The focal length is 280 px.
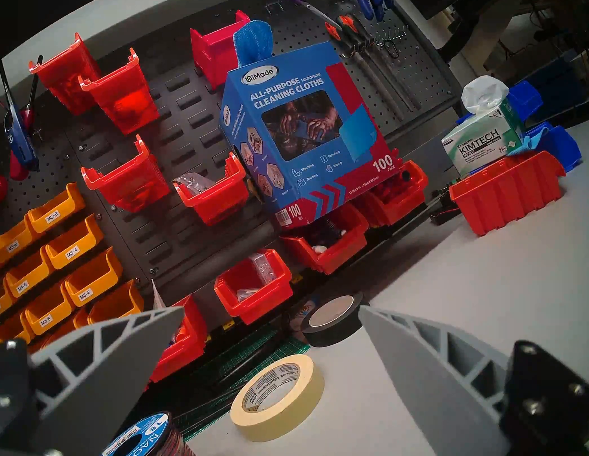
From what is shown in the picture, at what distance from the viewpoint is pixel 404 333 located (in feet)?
0.258

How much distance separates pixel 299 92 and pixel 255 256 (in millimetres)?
250

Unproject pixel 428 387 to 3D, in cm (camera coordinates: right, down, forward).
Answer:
(3.6, 4.2, 6.8)

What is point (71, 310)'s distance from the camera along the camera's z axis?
401 millimetres

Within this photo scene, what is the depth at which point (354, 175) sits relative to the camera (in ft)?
1.327

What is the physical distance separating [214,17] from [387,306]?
731 mm

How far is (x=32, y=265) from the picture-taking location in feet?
1.397

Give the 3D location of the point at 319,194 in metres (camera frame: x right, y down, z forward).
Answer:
(0.036, -0.047, 0.384)

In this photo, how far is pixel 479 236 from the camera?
415mm

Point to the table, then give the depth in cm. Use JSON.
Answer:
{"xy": [361, 399], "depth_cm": 24.7}

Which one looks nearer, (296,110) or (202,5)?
(296,110)

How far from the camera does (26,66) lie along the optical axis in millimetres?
564

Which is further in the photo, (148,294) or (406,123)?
(406,123)

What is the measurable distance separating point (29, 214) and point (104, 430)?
0.549m

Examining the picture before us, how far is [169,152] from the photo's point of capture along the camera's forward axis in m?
0.543

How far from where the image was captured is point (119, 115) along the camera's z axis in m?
0.441

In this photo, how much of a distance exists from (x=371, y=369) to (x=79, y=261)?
20.95 inches

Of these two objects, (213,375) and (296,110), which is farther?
(213,375)
